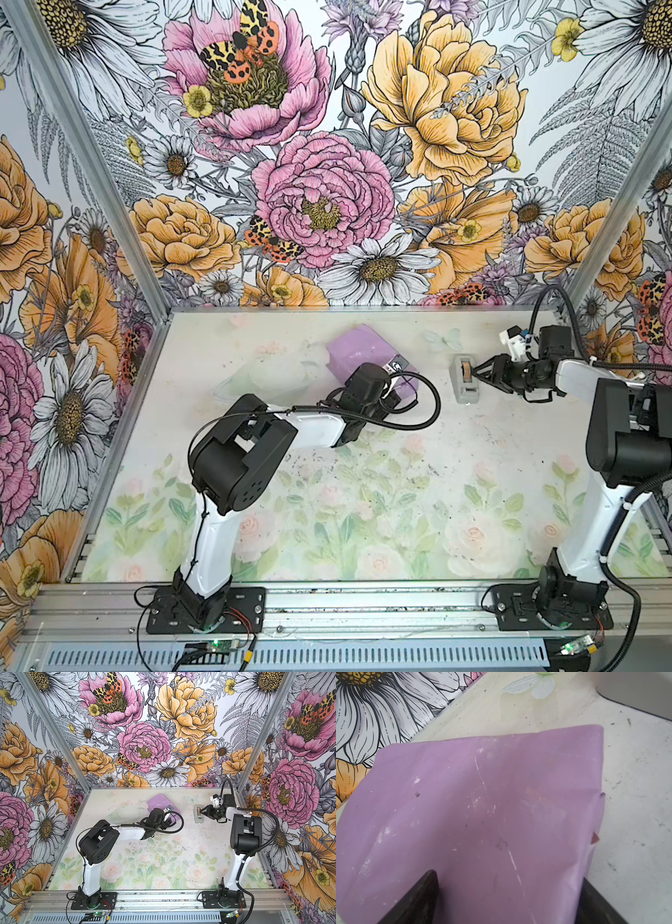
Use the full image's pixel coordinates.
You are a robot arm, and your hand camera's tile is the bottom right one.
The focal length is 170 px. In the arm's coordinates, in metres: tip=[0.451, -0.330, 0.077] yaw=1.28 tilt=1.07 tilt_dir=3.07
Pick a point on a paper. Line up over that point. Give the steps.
Paper: pixel (465, 798)
Spot straight below the gripper: (501, 882)
Offset right in the image ~ -0.021 m
Offset up in the image ~ 0.045 m
Image right, in the arm's axes = (cos(yaw), sin(yaw)) = (cos(1.28), sin(1.28)) = (0.287, 0.958)
Image up, in the arm's axes = (-sin(yaw), cos(yaw)) = (-0.958, 0.287)
Move = offset right * image right + offset up * image up = -0.021 * (0.287, 0.958) + 0.045 * (-0.958, 0.287) = (-0.049, -0.007) m
Goal = tip + move = (0.451, -0.330) + (-0.049, -0.007) = (0.402, -0.337) m
Length of the move = sqrt((-0.049)**2 + (-0.007)**2) = 0.049 m
Lined up to begin with (within 0.02 m)? 0.049 >= 0.02, so no
